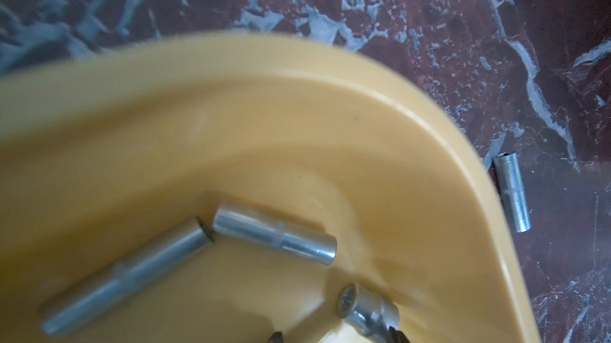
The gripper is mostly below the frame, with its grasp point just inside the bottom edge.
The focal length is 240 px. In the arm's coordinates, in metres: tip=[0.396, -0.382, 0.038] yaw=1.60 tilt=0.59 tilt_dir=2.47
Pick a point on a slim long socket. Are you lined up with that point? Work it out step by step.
Slim long socket: pixel (123, 275)
Going straight down, the gripper lands at: (325, 325)
Error right in the image ≈ -0.068 m
Error up in the image ≈ 0.032 m
Image right, in the arm's axes = (cos(yaw), sin(yaw)) = (cos(1.60), sin(1.60)) = (-0.029, 1.000)
Image up, in the arm's axes = (-sin(yaw), cos(yaw)) = (-1.000, -0.029)
Move = error right × image right + error up × image up = -0.068 × (-0.029, 1.000) + 0.032 × (-1.000, -0.029) = (-0.030, -0.069) m
Goal = tip + move = (0.396, -0.382) + (-0.030, -0.069) = (0.366, -0.451) m
Distance to move = √((-0.030)² + (-0.069)²) = 0.075 m
Lined up (within 0.02 m)? 0.075 ≥ 0.02, so no
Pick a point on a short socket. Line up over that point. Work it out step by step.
Short socket: pixel (371, 312)
Going straight down, the gripper lands at: (325, 325)
Error right in the image ≈ 0.014 m
Error up in the image ≈ 0.009 m
Image right, in the arm's axes = (cos(yaw), sin(yaw)) = (cos(1.60), sin(1.60)) = (-0.029, 1.000)
Image up, in the arm's axes = (-sin(yaw), cos(yaw)) = (-1.000, -0.029)
Move = error right × image right + error up × image up = 0.014 × (-0.029, 1.000) + 0.009 × (-1.000, -0.029) = (-0.009, 0.014) m
Goal = tip + move = (0.396, -0.382) + (-0.009, 0.014) = (0.387, -0.368) m
Distance to move = √((-0.009)² + 0.014²) = 0.017 m
Lined up before the move (within 0.02 m)? 0.017 < 0.02, so yes
